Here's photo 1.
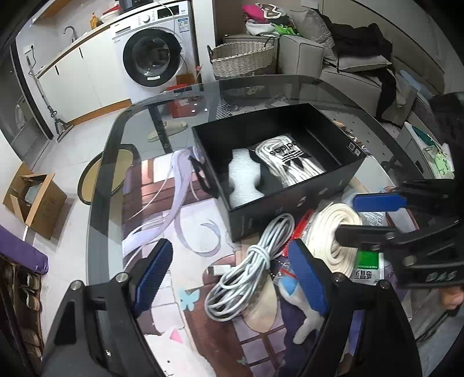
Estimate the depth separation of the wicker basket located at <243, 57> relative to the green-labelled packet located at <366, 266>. Depth difference is 648 mm.
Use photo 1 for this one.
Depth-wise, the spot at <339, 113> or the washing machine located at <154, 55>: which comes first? I'd say the spot at <339, 113>.
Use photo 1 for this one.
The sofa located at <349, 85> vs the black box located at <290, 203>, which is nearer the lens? The black box, it seems.
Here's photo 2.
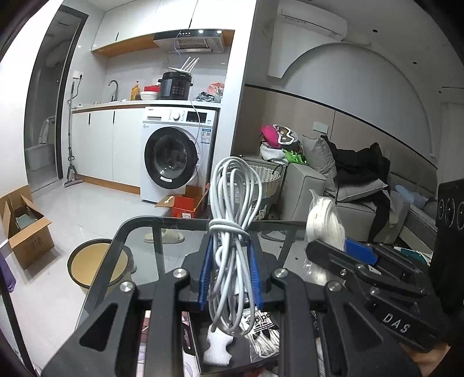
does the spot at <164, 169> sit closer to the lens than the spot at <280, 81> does Yes
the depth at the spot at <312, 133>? I'd say 1686 mm.
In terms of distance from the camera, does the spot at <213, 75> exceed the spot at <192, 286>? Yes
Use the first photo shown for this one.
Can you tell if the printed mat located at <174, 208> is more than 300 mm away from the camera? No
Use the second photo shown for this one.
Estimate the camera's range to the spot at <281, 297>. 68 mm from the camera.
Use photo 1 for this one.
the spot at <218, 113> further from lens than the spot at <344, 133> Yes
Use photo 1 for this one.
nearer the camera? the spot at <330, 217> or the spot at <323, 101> the spot at <330, 217>
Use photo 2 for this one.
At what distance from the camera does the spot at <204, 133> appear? Roughly 1227 mm.
